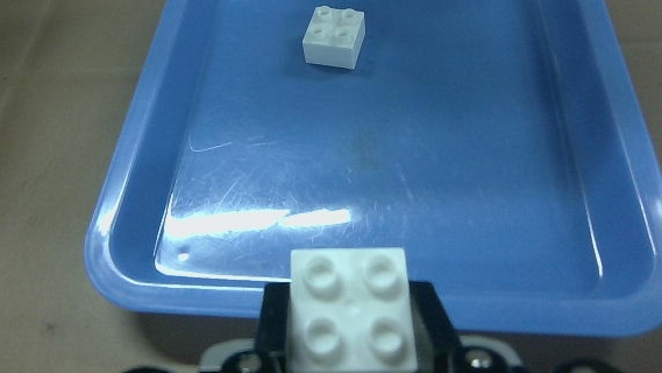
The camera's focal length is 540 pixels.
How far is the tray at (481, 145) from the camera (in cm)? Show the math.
Real size ~ 25.7 cm
Edge pixels: (138, 84), (637, 104)
Apparent size = sqrt((637 - 138)**2 + (104 - 84)**2) = 499 px
Distance from the camera = focal length * real size / apparent size = 540 * 25.7 / 499 = 27.8 cm
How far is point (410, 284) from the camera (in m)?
0.143
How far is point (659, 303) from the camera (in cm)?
20.3
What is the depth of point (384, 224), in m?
0.266
